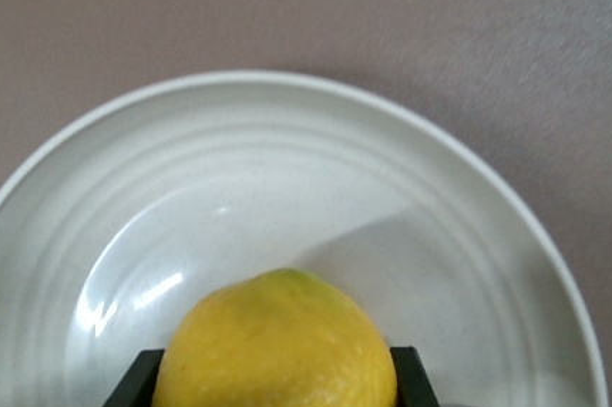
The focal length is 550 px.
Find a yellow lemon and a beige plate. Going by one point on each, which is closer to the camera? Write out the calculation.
Yellow lemon: pixel (273, 394), depth: about 11.2 cm
Beige plate: pixel (256, 165), depth: about 17.3 cm
Depths: 11.2 < 17.3
Closer: yellow lemon
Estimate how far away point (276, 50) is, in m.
0.18
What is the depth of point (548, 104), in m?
0.17
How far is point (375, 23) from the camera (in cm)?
17.7
